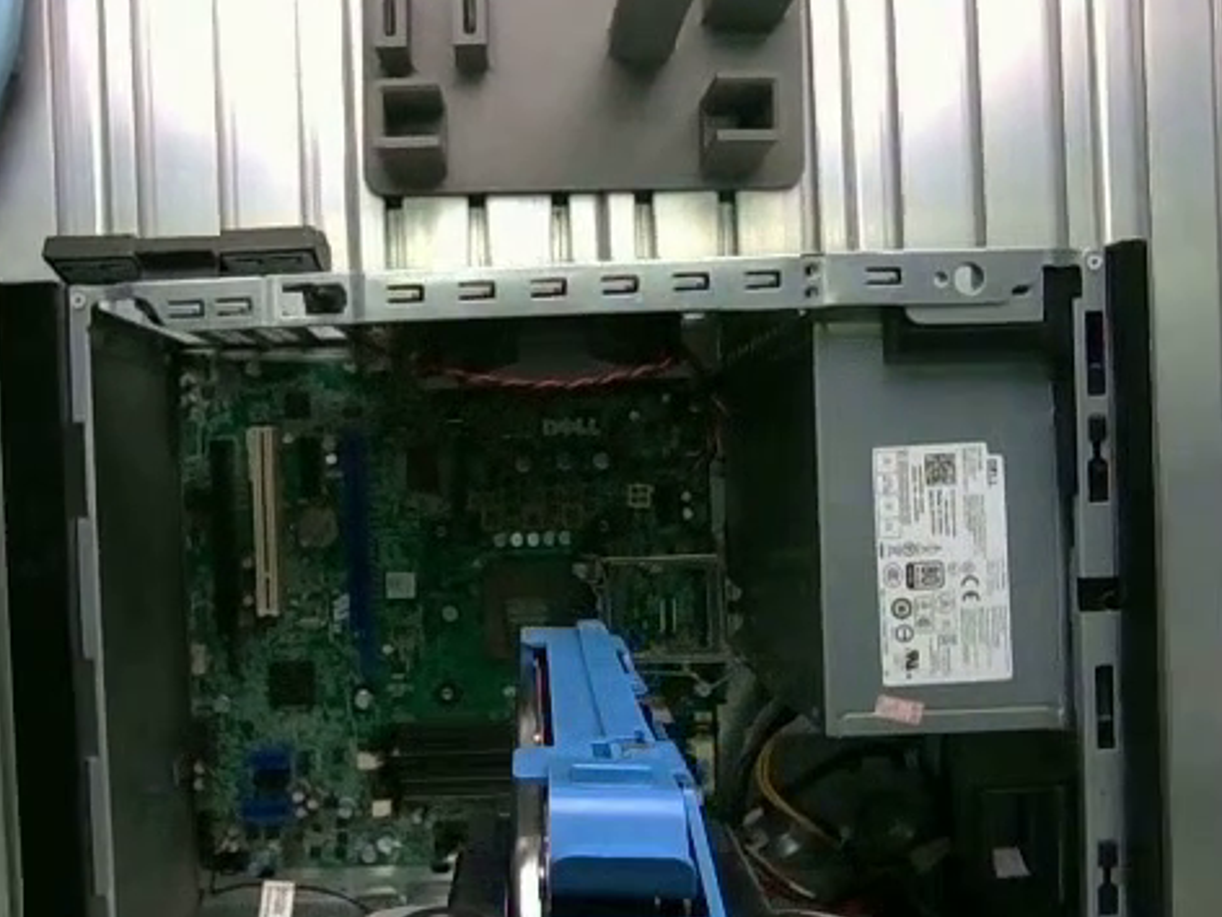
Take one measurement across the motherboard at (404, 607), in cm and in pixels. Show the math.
True span ≈ 24.6 cm
Endpoints: (189, 614), (728, 597)
Apparent span = √((728 - 189)² + (614 - 597)²) = 539 px
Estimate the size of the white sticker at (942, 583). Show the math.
True span ≈ 7.7 cm
Endpoints: (936, 447), (948, 682)
Apparent span = √((948 - 936)² + (682 - 447)²) = 235 px
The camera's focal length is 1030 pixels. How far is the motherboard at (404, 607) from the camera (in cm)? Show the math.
Depth = focal length · true span / apparent span = 1030 · 24.6 / 539 = 47.0 cm
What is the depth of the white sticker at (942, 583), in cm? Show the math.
Depth = focal length · true span / apparent span = 1030 · 7.7 / 235 = 33.7 cm
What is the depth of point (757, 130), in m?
0.446
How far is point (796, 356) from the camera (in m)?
0.352
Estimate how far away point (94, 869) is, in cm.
32.4
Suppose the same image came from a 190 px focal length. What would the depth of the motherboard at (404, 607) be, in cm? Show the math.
Depth = focal length · true span / apparent span = 190 · 24.6 / 539 = 8.7 cm
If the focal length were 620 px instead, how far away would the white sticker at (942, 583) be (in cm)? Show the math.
Depth = focal length · true span / apparent span = 620 · 7.7 / 235 = 20.3 cm
